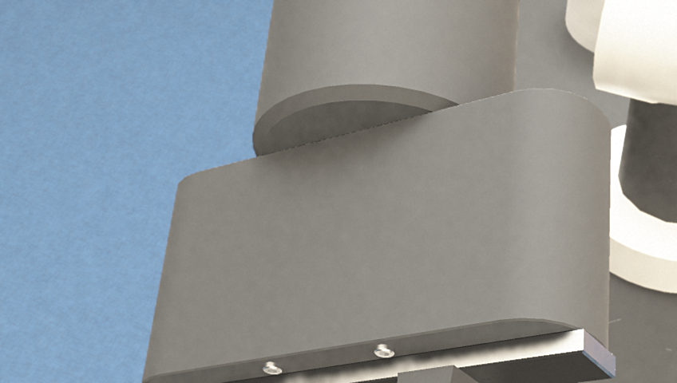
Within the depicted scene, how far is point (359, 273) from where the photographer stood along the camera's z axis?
1.168 feet

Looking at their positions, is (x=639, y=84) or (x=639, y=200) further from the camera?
(x=639, y=200)

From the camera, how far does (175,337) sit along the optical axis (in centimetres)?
38.3

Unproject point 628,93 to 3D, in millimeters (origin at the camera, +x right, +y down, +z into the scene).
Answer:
(168, -57, 826)

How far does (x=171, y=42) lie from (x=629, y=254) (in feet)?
6.064

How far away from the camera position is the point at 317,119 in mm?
377

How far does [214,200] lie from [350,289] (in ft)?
0.203

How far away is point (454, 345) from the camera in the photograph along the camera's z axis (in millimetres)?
341

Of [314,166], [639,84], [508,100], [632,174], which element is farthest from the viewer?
[632,174]

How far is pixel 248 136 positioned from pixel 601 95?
56.72 inches

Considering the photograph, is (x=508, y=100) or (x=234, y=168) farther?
(x=234, y=168)

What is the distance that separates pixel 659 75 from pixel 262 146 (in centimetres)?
45.0

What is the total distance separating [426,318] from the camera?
1.107 feet

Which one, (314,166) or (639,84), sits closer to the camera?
(314,166)

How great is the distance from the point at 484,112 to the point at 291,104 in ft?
0.171

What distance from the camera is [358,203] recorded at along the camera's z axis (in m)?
0.367

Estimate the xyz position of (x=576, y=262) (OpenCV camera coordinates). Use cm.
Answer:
(5.6, 1.6, 33.2)

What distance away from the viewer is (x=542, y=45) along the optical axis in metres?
1.066

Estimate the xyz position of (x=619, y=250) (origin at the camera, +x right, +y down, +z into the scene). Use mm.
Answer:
(171, 36, 868)

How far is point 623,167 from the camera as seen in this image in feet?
2.908

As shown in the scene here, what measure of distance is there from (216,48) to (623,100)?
165.9 cm

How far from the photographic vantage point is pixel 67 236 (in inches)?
88.10

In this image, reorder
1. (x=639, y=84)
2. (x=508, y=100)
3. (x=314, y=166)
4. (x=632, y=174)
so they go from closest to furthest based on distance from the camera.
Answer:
(x=508, y=100) → (x=314, y=166) → (x=639, y=84) → (x=632, y=174)
